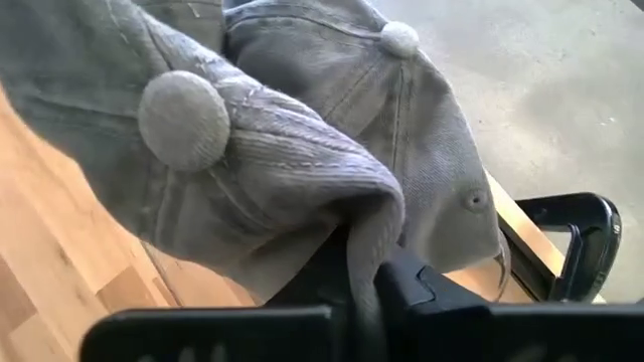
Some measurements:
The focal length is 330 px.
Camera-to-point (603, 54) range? about 1187 millimetres
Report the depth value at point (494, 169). about 1128 millimetres
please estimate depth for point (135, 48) about 90 millimetres
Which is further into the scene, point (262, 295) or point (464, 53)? point (464, 53)
